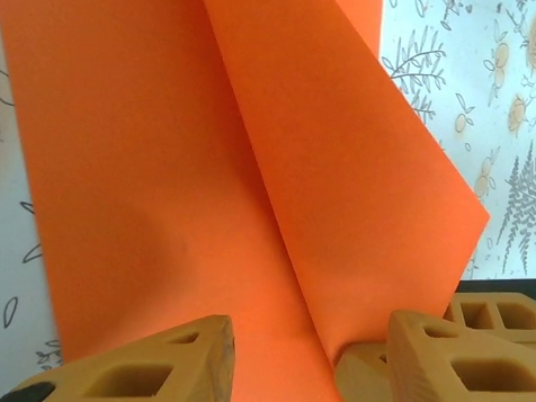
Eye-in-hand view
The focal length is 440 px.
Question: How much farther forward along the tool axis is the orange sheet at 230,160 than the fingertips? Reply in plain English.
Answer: Measured along the approach axis, the fingertips are short of the orange sheet at 230,160 by 2.9 centimetres.

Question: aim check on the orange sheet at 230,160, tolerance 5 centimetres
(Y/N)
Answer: Y

